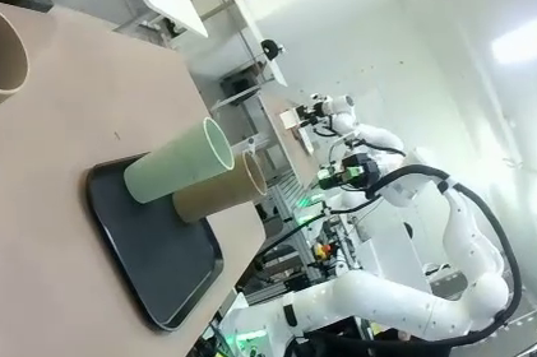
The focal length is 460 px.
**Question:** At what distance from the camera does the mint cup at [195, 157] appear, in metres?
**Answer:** 0.648 m

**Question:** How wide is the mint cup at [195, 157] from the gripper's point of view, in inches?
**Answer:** 2.7 in

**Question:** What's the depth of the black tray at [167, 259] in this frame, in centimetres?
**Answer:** 74.0 cm

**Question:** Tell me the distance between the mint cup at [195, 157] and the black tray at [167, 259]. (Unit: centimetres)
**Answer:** 18.4 cm

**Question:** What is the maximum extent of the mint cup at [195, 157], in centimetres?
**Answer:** 17.3 cm

